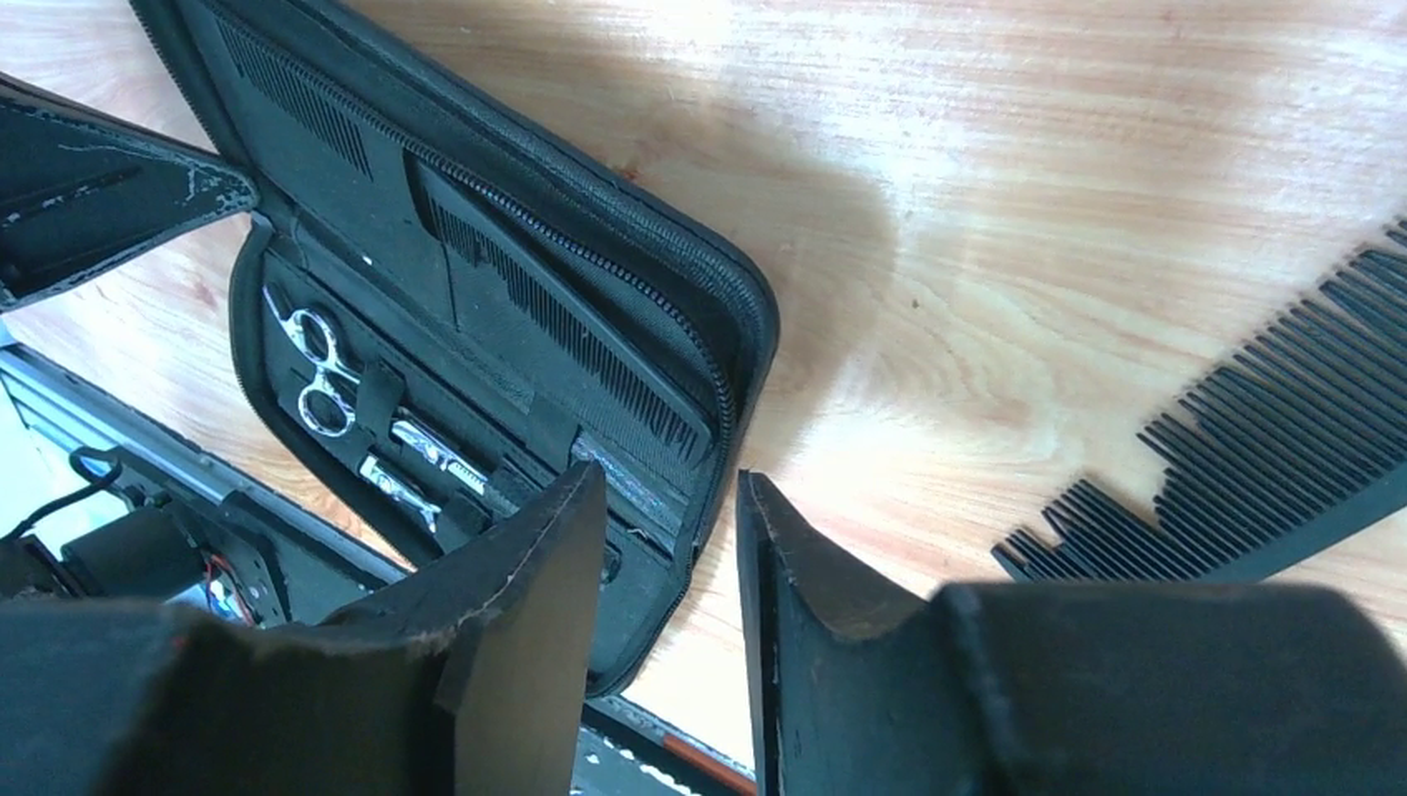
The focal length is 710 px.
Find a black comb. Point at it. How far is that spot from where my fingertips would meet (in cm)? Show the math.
Where the fingertips would meet: pixel (667, 480), depth ≈ 14.9 cm
Black comb: pixel (1276, 440), depth ≈ 12.6 cm
Forward = object depth - fingertip depth = 12.6 - 14.9 = -2.3 cm
Right of the fingertips ≈ 11.0 cm
Down from the fingertips ≈ -1.0 cm
Distance = √(forward² + right² + down²) = √((-2.3)² + 11.0² + (-1.0)²) = 11.3 cm
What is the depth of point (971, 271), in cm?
14.4
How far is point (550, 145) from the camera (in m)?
0.16
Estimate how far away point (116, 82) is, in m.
0.30
